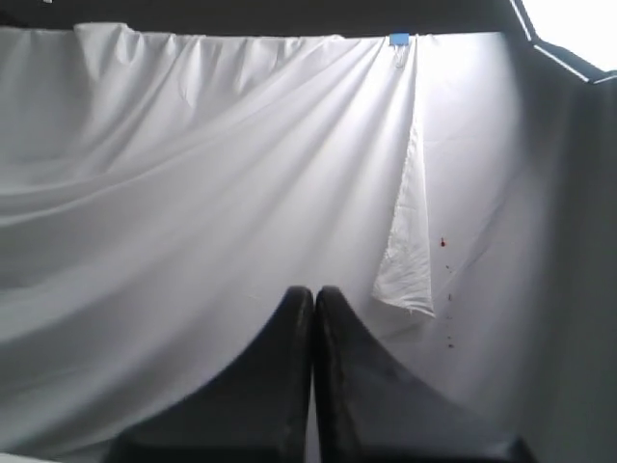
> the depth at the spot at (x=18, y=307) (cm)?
Approximately 134.2 cm.
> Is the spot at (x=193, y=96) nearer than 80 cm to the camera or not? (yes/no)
No.
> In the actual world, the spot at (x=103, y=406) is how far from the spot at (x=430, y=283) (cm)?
92.0 cm or so.
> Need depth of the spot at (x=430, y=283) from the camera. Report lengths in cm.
Around 114.8 cm.
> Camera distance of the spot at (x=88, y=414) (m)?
About 1.287 m.
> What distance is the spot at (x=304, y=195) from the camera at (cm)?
Roughly 123.7 cm from the viewpoint.
